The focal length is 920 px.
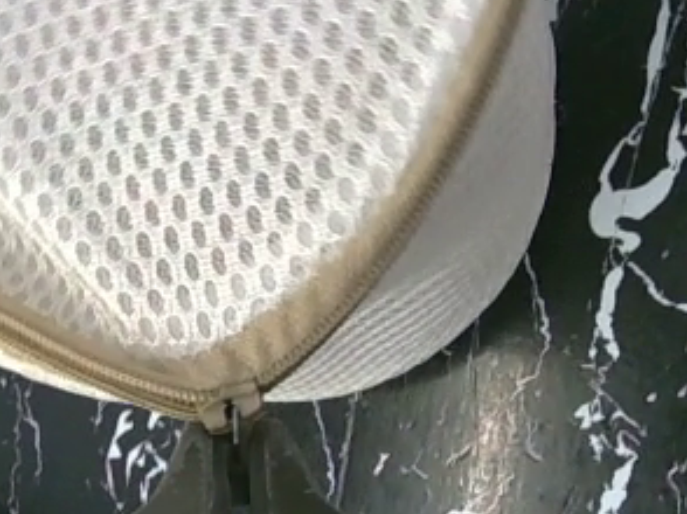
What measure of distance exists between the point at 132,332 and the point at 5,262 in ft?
0.078

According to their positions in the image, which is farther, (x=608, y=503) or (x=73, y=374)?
(x=608, y=503)

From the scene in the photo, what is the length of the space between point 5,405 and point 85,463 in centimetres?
5.7

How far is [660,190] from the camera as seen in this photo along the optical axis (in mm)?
265

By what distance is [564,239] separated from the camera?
0.907 ft

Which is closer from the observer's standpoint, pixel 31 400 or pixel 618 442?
pixel 618 442

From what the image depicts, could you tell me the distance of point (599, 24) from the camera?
0.278 m

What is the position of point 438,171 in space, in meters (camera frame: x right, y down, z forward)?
(0.012, -0.011, 0.124)

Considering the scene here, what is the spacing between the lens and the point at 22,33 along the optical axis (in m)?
0.138

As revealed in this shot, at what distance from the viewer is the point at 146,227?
13.0cm

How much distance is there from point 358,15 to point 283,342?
0.046 m

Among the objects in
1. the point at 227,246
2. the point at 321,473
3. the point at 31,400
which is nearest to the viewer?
the point at 227,246

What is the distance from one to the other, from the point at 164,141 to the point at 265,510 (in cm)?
5.8

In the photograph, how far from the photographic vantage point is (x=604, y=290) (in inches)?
10.58

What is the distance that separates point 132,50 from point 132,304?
1.46 inches

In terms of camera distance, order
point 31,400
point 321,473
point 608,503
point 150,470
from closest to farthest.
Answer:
point 608,503
point 321,473
point 150,470
point 31,400

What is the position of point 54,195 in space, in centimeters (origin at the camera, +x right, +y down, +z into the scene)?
(-4.3, -0.9, 13.3)

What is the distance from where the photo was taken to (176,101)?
131 millimetres

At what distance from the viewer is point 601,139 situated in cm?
27.4

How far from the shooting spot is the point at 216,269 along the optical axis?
128mm

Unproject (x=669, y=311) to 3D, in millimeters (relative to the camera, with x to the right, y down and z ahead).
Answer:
(89, 15, 259)

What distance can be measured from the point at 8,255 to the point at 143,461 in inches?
9.14

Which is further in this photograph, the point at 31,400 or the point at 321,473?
the point at 31,400
